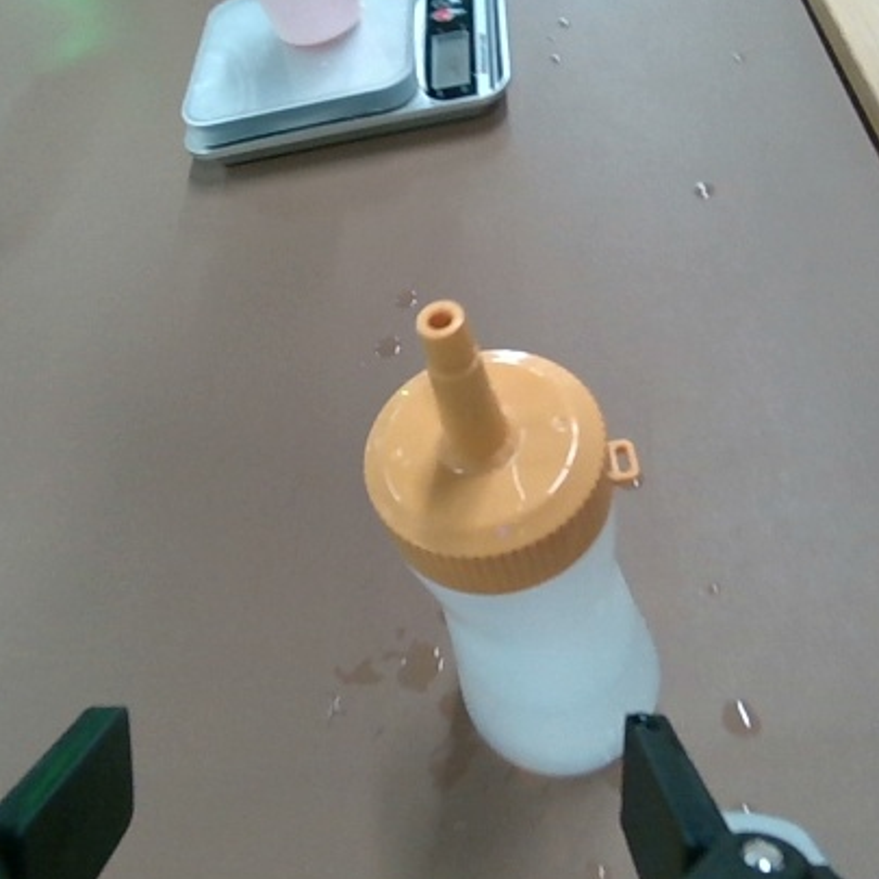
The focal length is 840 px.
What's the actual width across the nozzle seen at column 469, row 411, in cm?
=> 1.0 centimeters wide.
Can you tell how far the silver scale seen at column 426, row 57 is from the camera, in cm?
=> About 50.8 centimeters from the camera.
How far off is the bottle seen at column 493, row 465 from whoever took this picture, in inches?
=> Somewhere near 6.7 inches.
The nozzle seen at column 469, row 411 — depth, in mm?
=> Depth: 162 millimeters.
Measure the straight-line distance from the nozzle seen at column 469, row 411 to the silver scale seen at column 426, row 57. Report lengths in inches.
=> Estimated: 16.2 inches.
